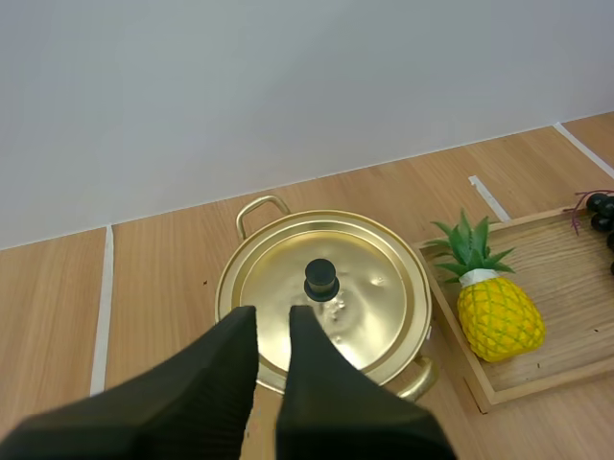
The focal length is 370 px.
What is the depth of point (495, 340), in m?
0.282
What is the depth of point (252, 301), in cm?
29.9
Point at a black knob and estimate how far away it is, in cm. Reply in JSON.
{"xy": [320, 279], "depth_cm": 27.4}
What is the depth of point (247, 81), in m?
0.359
